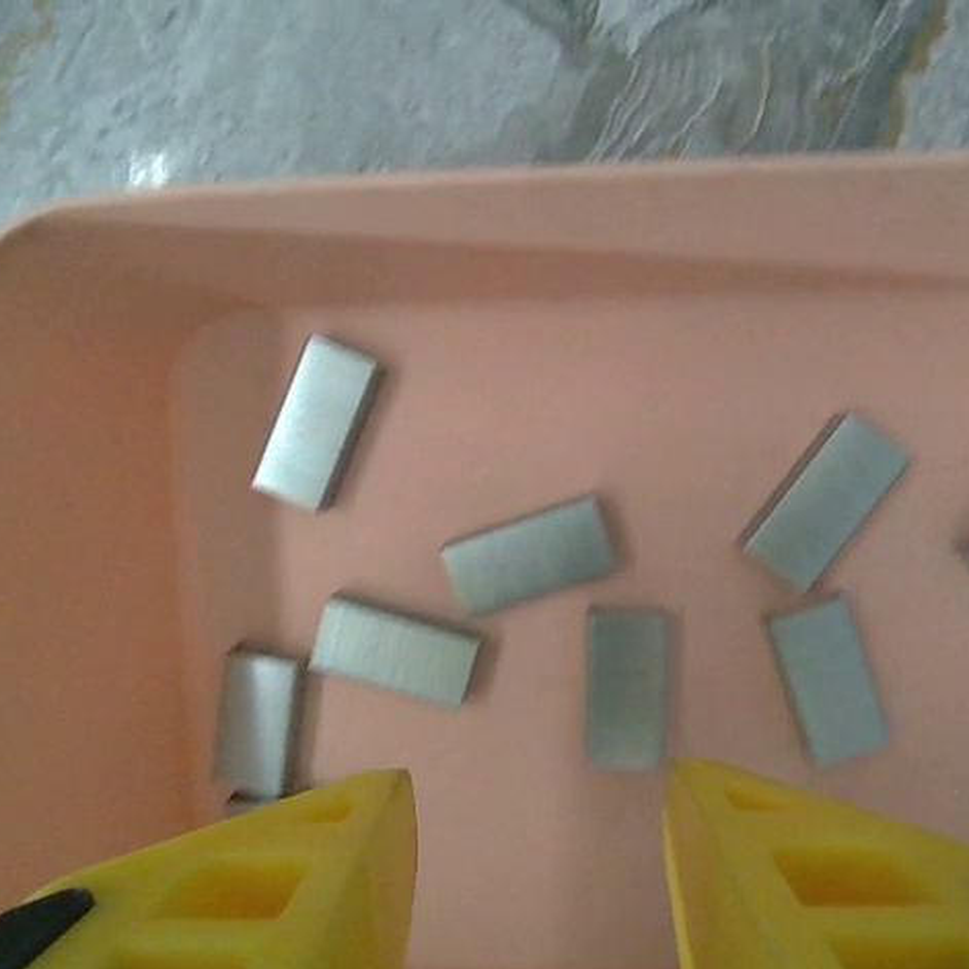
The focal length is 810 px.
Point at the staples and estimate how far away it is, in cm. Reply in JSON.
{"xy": [527, 556], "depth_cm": 12.8}
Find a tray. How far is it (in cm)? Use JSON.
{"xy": [54, 515], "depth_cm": 11.2}
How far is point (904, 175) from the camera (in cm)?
8.7
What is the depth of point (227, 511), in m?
0.14
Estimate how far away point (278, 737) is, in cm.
13.4
